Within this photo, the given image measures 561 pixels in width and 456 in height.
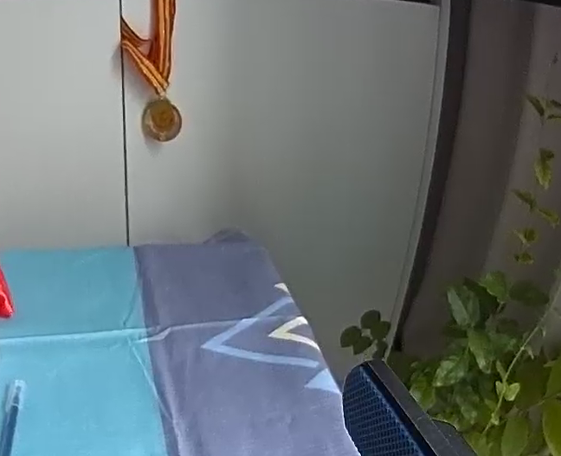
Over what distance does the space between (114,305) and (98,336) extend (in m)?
0.05

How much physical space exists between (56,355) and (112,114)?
43.0 centimetres

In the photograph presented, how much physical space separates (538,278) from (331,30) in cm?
49.0

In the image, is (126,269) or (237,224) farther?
(237,224)

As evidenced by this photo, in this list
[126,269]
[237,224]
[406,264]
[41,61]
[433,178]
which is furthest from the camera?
[406,264]

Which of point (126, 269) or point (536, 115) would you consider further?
point (536, 115)

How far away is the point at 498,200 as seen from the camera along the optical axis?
84.7cm

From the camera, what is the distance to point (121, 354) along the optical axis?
45.2 centimetres

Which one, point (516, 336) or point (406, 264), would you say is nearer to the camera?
point (516, 336)

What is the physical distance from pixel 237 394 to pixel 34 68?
55.3 centimetres

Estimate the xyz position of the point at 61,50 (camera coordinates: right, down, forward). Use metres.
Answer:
(-0.306, -0.258, 0.689)

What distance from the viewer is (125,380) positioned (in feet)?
1.40

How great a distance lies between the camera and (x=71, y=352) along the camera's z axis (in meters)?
0.44

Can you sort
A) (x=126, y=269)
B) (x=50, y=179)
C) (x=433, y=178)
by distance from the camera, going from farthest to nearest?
1. (x=433, y=178)
2. (x=50, y=179)
3. (x=126, y=269)

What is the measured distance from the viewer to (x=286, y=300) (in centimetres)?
56.3

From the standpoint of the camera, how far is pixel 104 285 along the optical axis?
1.791 ft

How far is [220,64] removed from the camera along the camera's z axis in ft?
2.52

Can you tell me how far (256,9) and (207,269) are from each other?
15.65 inches

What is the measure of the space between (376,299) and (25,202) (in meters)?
0.68

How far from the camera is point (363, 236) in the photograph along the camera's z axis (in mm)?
972

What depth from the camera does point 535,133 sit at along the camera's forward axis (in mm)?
743

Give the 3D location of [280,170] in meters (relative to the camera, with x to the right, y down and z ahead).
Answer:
(0.000, -0.092, 0.870)

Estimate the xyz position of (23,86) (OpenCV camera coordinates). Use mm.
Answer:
(-368, -210, 695)
